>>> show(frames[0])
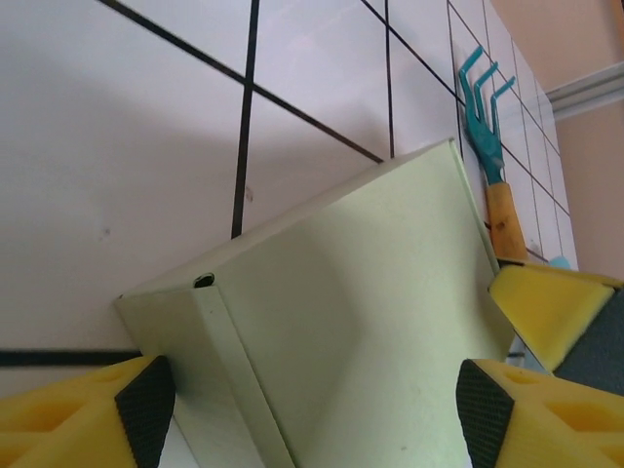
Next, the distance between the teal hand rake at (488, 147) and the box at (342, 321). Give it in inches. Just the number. 10.9
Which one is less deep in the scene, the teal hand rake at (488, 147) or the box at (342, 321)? box
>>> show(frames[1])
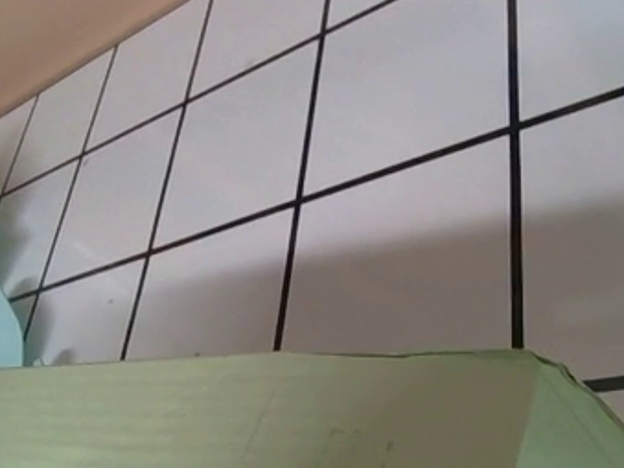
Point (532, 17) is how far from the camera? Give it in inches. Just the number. 11.1
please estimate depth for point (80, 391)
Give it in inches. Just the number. 6.6
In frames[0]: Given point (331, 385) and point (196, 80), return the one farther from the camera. point (196, 80)
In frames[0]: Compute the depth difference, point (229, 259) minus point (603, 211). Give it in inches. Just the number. -20.2
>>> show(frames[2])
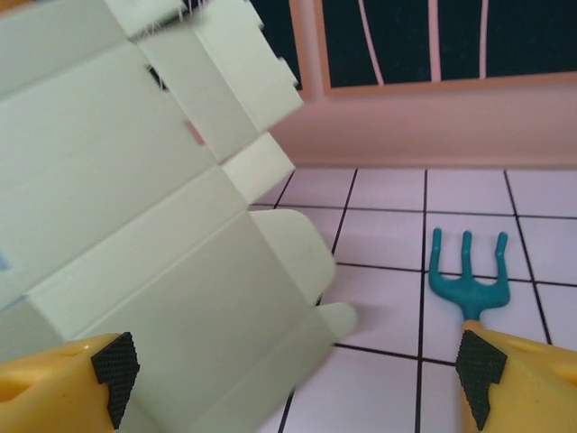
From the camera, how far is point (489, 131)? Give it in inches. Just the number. 19.2
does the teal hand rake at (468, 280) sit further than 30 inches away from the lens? No.
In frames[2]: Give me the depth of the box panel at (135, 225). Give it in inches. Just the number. 9.3
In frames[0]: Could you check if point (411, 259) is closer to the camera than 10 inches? Yes.
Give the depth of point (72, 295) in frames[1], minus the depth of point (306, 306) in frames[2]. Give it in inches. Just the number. 4.0
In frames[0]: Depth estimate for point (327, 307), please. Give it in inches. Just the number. 3.9
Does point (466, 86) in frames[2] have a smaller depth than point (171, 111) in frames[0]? No.
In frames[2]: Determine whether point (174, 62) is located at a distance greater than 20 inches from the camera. No.
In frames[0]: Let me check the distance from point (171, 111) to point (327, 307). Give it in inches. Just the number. 3.1
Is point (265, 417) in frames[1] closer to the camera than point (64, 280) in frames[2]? Yes.
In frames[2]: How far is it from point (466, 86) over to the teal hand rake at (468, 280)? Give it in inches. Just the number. 10.6
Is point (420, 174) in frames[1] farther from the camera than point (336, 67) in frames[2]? No.
